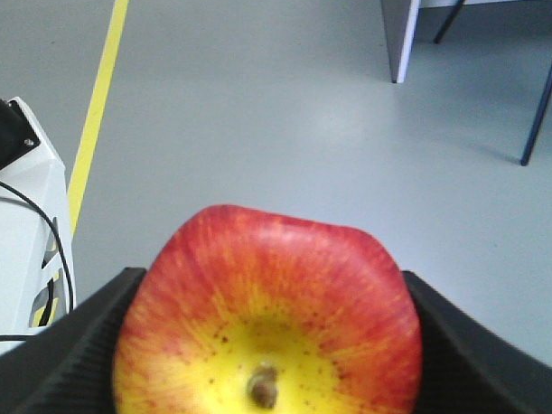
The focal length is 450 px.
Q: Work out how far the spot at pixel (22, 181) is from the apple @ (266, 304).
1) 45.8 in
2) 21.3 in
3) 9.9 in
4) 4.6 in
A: 2
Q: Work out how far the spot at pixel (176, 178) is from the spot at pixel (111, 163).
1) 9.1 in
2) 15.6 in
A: 1
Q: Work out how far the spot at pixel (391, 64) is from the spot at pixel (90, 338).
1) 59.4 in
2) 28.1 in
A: 1
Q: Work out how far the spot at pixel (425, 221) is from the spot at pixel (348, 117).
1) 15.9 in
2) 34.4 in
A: 1
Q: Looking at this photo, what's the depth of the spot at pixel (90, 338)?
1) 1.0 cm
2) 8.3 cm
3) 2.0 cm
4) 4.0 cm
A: 2
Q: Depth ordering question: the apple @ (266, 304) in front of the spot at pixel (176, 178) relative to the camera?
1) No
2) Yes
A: 2
